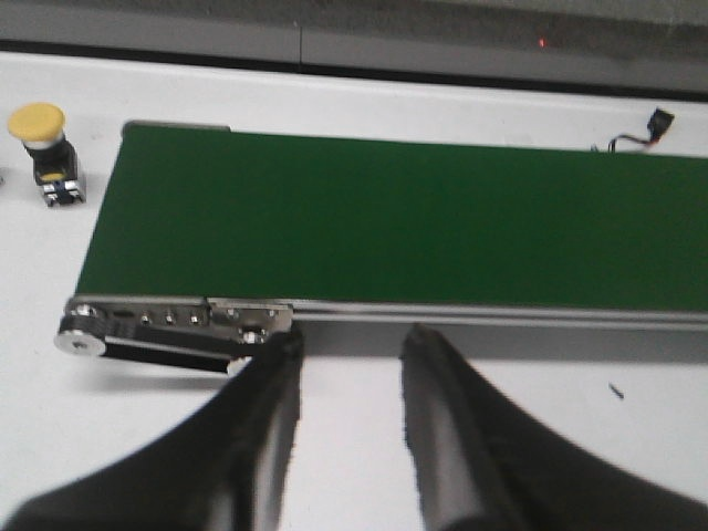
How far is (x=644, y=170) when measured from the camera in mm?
449

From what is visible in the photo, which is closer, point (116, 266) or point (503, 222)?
point (116, 266)

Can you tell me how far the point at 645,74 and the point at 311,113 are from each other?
0.386m

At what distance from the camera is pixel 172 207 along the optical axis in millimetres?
369

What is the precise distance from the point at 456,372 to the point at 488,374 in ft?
1.053

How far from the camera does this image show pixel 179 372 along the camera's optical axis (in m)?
0.372

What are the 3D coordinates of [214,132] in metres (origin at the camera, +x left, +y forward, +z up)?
(0.109, 0.419, 0.084)

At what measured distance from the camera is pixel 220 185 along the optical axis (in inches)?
15.24

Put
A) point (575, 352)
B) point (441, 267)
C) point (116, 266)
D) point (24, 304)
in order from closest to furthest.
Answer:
1. point (116, 266)
2. point (441, 267)
3. point (24, 304)
4. point (575, 352)

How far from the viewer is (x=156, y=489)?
0.062 m

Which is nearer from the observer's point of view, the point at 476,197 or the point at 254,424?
the point at 254,424

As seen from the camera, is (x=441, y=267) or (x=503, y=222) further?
(x=503, y=222)

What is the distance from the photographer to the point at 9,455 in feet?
1.072

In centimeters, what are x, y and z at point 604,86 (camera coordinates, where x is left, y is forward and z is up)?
(-29.0, 63.5, 17.9)

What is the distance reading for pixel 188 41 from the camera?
0.568 metres

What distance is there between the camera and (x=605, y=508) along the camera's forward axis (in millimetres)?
60

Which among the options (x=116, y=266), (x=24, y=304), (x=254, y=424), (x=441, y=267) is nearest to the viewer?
(x=254, y=424)

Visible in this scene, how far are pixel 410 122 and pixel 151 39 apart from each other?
0.282 m

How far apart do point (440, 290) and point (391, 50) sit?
332 mm

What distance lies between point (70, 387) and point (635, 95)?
65.0 centimetres

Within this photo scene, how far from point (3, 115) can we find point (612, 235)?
0.534 m

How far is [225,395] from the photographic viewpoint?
8.9 cm

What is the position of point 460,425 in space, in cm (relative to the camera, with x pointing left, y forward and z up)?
(-1.6, 8.3, -2.8)
